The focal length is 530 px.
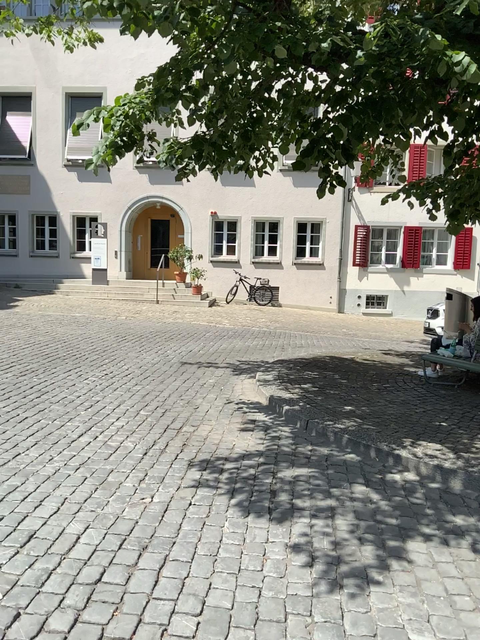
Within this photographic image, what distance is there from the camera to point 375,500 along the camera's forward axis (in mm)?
3373

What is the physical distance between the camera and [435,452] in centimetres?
411

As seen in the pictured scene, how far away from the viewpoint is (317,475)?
3.74 m

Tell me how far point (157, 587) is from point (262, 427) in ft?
7.77

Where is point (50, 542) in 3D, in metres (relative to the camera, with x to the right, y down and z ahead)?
(-0.97, 1.14, 2.72)

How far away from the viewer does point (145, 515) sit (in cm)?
308

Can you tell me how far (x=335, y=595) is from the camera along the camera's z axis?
95.0 inches

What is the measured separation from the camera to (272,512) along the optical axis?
10.4 ft

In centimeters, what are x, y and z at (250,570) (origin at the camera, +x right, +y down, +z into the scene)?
(4, 121, 257)

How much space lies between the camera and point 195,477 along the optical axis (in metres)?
3.63

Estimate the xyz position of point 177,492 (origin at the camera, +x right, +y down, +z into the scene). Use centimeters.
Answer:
(-40, 111, 339)

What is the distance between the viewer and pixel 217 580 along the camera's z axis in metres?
2.48

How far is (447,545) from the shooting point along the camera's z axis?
2.87 meters

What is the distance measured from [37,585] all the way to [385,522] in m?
1.88
